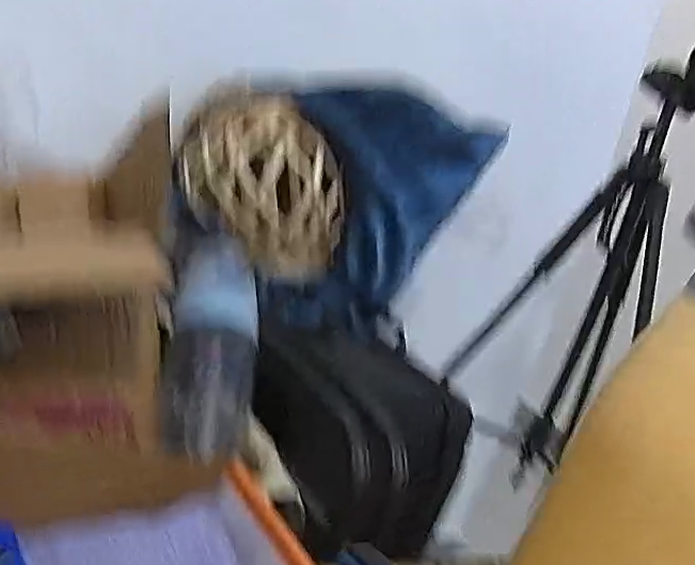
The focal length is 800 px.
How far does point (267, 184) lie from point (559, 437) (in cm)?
58.3

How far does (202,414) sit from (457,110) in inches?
29.20

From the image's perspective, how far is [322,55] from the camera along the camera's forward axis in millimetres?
1021

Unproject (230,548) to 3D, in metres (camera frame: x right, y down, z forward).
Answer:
(-0.055, 0.131, 0.375)

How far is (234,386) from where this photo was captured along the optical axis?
594mm

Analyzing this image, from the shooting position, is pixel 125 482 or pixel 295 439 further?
pixel 295 439

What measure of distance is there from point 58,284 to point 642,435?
344 mm

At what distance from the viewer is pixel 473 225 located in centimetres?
124.9

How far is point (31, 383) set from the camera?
0.533 meters

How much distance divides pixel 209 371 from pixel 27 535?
0.236 metres

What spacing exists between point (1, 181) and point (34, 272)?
1.130ft

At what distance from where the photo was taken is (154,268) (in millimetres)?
508

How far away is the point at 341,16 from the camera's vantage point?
3.344 feet

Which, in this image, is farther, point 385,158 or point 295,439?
point 385,158

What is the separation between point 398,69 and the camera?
1.091 meters

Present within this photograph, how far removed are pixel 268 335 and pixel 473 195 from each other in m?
0.667

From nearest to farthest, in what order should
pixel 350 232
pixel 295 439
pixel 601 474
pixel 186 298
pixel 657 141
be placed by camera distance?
pixel 601 474 < pixel 295 439 < pixel 186 298 < pixel 350 232 < pixel 657 141

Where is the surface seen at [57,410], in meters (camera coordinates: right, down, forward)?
(-0.206, 0.090, 0.536)

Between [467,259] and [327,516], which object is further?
[467,259]

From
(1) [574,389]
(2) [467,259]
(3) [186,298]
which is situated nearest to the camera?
(3) [186,298]

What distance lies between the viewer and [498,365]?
1.350m

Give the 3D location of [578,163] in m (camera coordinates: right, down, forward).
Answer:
(0.404, -0.207, 1.337)

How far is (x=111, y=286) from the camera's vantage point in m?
0.477
